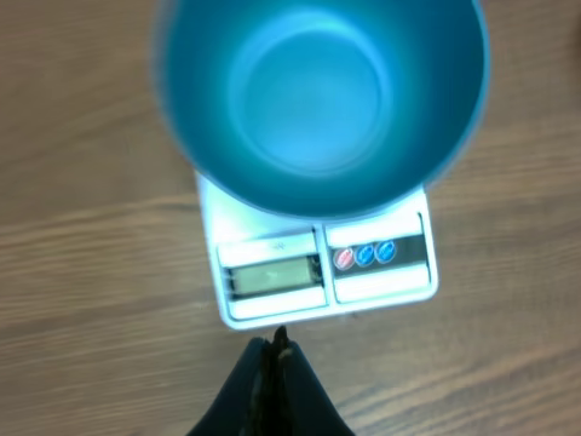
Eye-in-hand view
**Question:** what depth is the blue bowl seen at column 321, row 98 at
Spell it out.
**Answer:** two hundred sixty-five millimetres

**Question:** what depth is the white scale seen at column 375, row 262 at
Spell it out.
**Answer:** two hundred seventy-four millimetres

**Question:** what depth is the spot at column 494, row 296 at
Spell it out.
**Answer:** two hundred ninety-three millimetres

